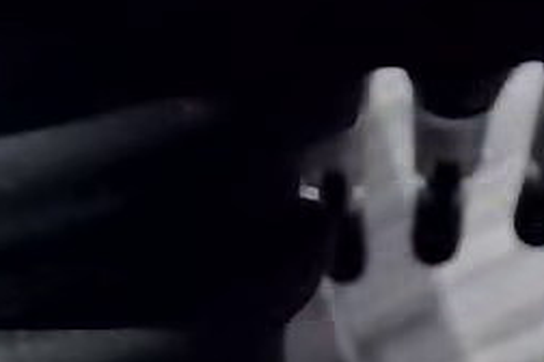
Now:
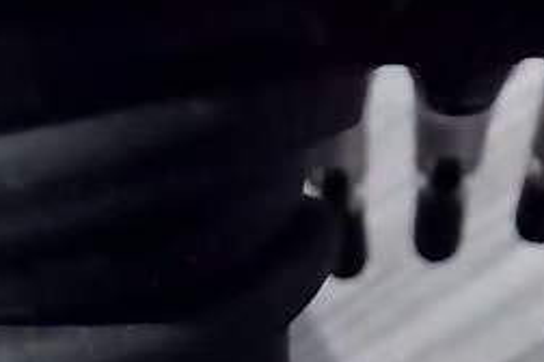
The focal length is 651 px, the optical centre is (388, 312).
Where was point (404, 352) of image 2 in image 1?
[500, 247]
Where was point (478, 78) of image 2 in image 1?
on the gripper
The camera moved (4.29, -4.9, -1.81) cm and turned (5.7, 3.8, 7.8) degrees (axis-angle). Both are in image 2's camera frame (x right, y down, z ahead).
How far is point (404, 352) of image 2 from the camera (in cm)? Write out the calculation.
Same point in image 1: (500, 247)
Lens distortion: small
With the camera's turn undone = (500, 247) rotated by (-5.7, -3.8, -7.8) degrees = (450, 301)
Disparity in y = 301 − 352 = -51 px
Pixels from centre = 301 − 312 = -11 px
Depth = (focal length × move down − pixels from centre × move ahead) / disparity = (651 × (-4.9) − (-11) × (-1.81)) / (-51) = (-3189.9 − 19.91) / (-51) = -3209.81 / (-51) = 62.9 cm
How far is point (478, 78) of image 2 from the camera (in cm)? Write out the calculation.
Same point in image 1: it moves with the camera, so can't triangulate
Estimated depth ≈ 10.1 cm
